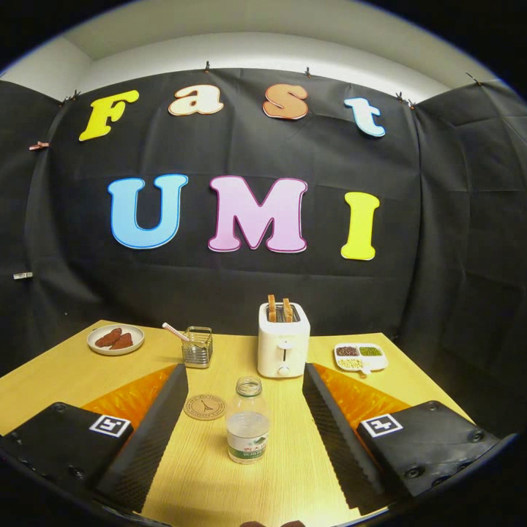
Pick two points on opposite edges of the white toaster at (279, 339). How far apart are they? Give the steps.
Actual size ≈ 11.5 cm
Edge pixels: (258, 339), (308, 339)
Size in the image = 308 − 258 = 50 px
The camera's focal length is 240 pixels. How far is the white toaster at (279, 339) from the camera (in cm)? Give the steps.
Distance from the camera = focal length × actual size / size in the image = 240 × 11.5 / 50 = 55.2 cm
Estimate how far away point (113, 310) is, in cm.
87.1
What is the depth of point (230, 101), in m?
0.74
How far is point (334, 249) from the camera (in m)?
0.84
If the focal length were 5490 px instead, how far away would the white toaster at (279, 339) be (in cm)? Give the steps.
Distance from the camera = focal length × actual size / size in the image = 5490 × 11.5 / 50 = 1262.7 cm
